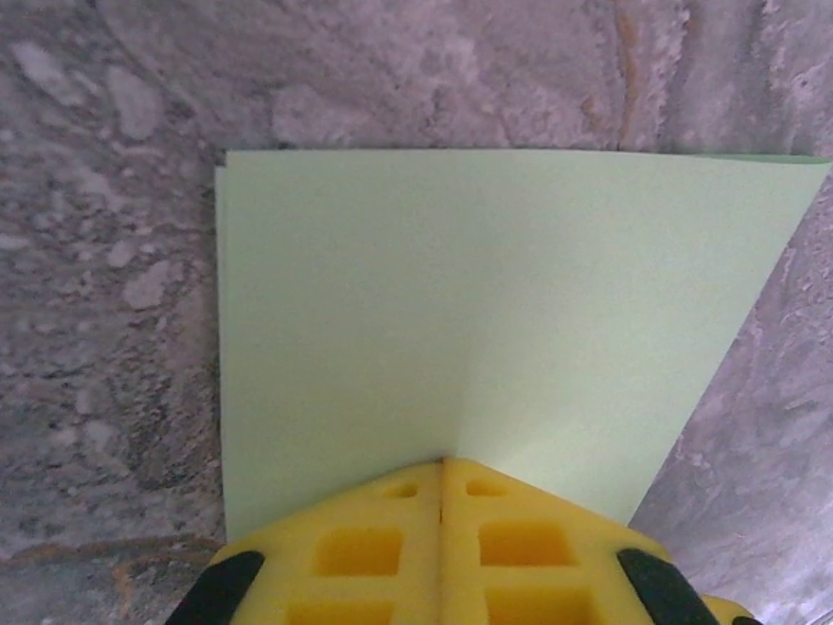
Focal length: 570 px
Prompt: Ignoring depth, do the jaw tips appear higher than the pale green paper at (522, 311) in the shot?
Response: No.

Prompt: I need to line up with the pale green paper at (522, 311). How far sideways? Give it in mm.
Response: 12 millimeters right.

